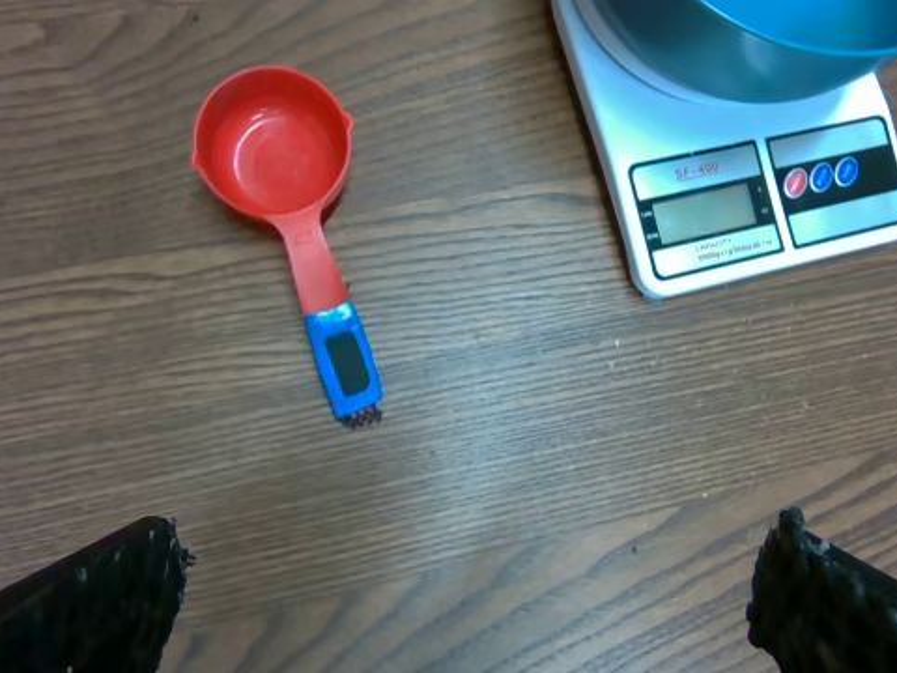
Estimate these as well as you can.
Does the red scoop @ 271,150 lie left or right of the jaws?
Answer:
left
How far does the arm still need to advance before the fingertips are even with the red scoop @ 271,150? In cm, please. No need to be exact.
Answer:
approximately 21 centimeters
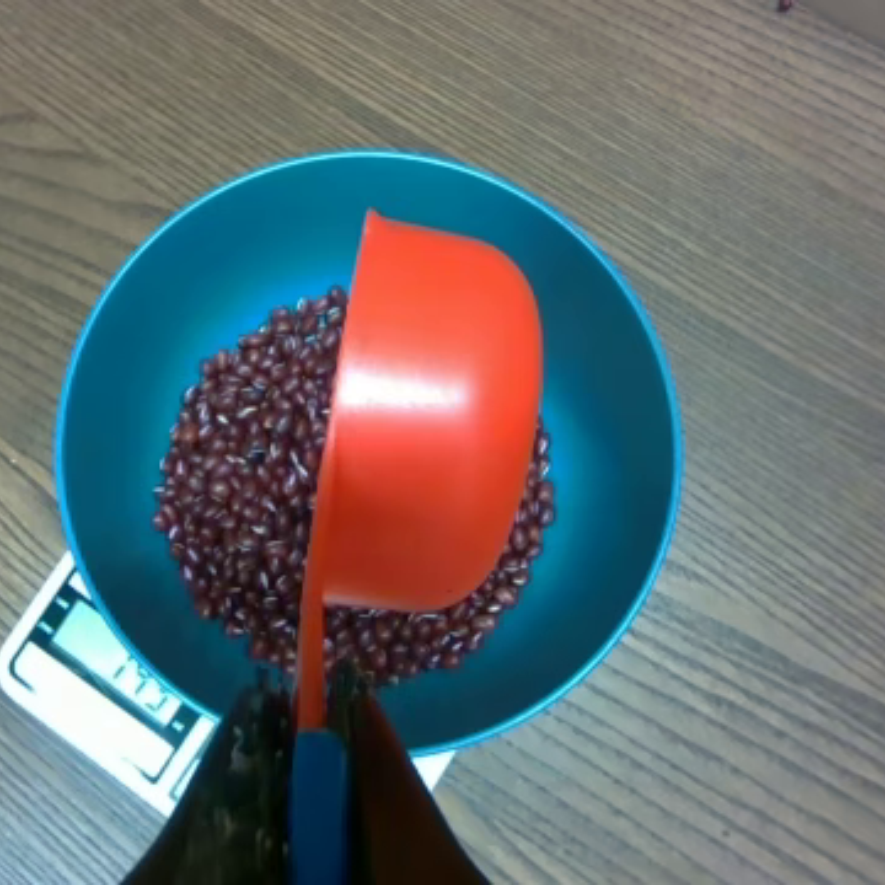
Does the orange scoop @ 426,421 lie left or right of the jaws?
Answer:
right
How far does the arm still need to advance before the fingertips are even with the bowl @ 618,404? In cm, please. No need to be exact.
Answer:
approximately 15 centimeters
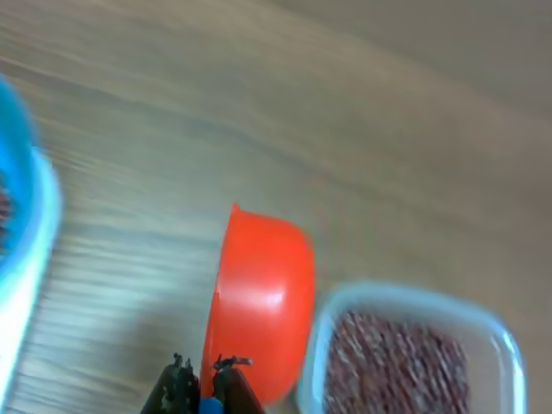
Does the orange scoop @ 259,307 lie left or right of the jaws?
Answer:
right
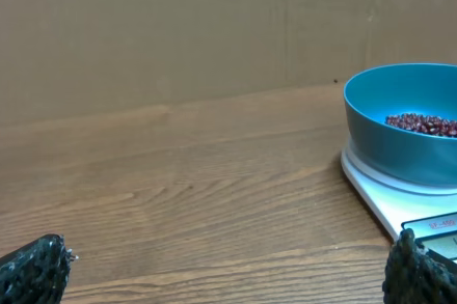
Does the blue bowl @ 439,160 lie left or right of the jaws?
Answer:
right
